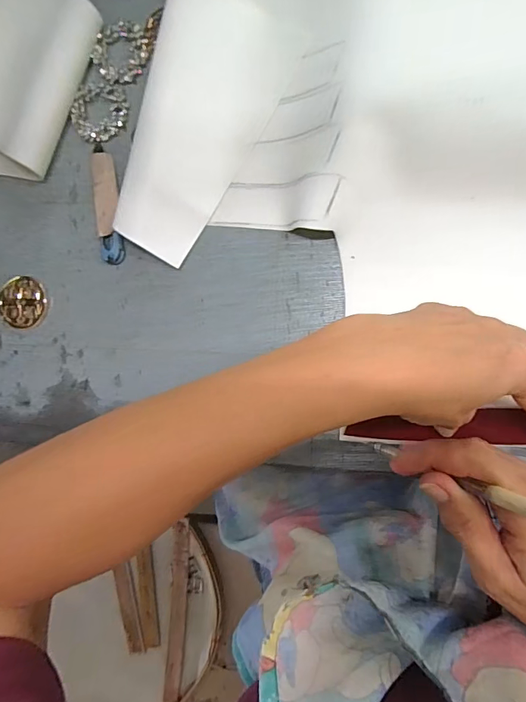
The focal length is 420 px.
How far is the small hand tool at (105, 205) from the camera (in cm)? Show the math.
Edge pixels: (100, 145), (113, 265)
Actual span parallel to the image plane ≈ 10.1 cm
Span in the image = √((113 - 100)² + (265 - 145)²) = 121 px
Depth = focal length × actual span / span in the image = 420 × 10.1 / 121 = 35.1 cm
